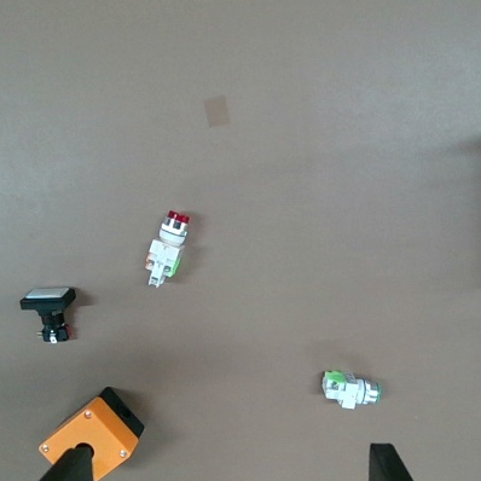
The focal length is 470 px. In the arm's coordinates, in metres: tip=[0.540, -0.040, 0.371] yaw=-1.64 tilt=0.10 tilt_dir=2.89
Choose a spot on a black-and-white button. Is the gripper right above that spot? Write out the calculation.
Black-and-white button: pixel (50, 312)
Going straight down, the gripper lands at: (260, 271)
Error right in the image ≈ -0.235 m
Error up in the image ≈ -0.036 m
Image right, in the arm's axes = (cos(yaw), sin(yaw)) = (cos(-1.64), sin(-1.64)) = (-0.069, -0.998)
Image up, in the arm's axes = (-sin(yaw), cos(yaw)) = (0.998, -0.069)
Move = error right * image right + error up * image up = -0.235 * (-0.069, -0.998) + (-0.036) * (0.998, -0.069) = (-0.020, 0.237) m
Goal = tip + move = (0.540, -0.040) + (-0.020, 0.237) = (0.520, 0.197) m
Length of the move = sqrt((-0.020)^2 + 0.237^2) = 0.238 m
Lined up (within 0.02 m)? 0.238 >= 0.02, so no
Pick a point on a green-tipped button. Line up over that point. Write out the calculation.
Green-tipped button: pixel (353, 392)
Going straight down, the gripper lands at: (260, 271)
Error right in the image ≈ 0.104 m
Error up in the image ≈ -0.135 m
Image right, in the arm's axes = (cos(yaw), sin(yaw)) = (cos(-1.64), sin(-1.64)) = (-0.069, -0.998)
Image up, in the arm's axes = (-sin(yaw), cos(yaw)) = (0.998, -0.069)
Move = error right * image right + error up * image up = 0.104 * (-0.069, -0.998) + (-0.135) * (0.998, -0.069) = (-0.142, -0.094) m
Goal = tip + move = (0.540, -0.040) + (-0.142, -0.094) = (0.398, -0.134) m
Length of the move = sqrt((-0.142)^2 + (-0.094)^2) = 0.170 m
Lined up before moving (within 0.02 m)? 0.170 >= 0.02, so no
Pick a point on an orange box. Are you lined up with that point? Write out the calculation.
Orange box: pixel (92, 433)
Going straight down, the gripper lands at: (260, 271)
Error right in the image ≈ -0.185 m
Error up in the image ≈ -0.163 m
Image right, in the arm's axes = (cos(yaw), sin(yaw)) = (cos(-1.64), sin(-1.64)) = (-0.069, -0.998)
Image up, in the arm's axes = (-sin(yaw), cos(yaw)) = (0.998, -0.069)
Move = error right * image right + error up * image up = -0.185 * (-0.069, -0.998) + (-0.163) * (0.998, -0.069) = (-0.150, 0.196) m
Goal = tip + move = (0.540, -0.040) + (-0.150, 0.196) = (0.390, 0.156) m
Length of the move = sqrt((-0.150)^2 + 0.196^2) = 0.247 m
Lined up (within 0.02 m)? 0.247 >= 0.02, so no
